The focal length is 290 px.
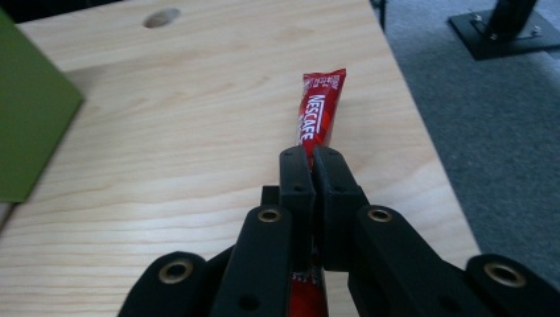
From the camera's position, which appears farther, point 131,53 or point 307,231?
point 131,53

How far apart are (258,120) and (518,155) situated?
926mm

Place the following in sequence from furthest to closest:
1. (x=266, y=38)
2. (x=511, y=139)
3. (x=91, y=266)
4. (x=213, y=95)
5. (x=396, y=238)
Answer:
1. (x=511, y=139)
2. (x=266, y=38)
3. (x=213, y=95)
4. (x=91, y=266)
5. (x=396, y=238)

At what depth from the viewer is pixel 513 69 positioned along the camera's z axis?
3.338 ft

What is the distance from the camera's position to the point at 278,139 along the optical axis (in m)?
0.207

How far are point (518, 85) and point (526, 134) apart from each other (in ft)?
0.726

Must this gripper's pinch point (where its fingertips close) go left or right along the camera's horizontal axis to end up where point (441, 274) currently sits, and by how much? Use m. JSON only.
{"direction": "right", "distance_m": 0.021}

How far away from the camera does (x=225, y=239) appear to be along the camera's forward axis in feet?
0.553

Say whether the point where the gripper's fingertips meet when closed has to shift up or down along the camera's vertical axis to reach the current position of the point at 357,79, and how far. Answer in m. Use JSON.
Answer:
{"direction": "up", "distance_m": 0.069}

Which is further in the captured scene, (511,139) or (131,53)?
(511,139)

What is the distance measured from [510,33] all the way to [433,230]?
134.1 centimetres

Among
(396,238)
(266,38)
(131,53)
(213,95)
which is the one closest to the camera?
(396,238)

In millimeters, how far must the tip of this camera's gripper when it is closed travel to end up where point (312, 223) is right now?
34

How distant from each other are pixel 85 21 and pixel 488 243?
943mm

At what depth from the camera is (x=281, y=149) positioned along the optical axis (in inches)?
7.89

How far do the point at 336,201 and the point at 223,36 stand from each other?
11.23 inches

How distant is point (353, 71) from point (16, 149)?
10.46 inches

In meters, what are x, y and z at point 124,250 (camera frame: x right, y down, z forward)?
(-0.096, 0.057, 0.177)

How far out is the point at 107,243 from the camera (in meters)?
0.183

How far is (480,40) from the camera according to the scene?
1116 millimetres

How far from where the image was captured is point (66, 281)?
6.77 inches

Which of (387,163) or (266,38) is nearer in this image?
(387,163)

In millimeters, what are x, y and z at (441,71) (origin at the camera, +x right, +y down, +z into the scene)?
(613, -326, 1078)

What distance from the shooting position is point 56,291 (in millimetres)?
170

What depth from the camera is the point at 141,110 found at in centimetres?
26.0

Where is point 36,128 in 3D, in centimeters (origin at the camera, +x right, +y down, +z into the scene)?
(-19.7, -2.4, 23.0)

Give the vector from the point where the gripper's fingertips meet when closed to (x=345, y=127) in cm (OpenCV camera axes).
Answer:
(3.7, -2.8, 8.9)
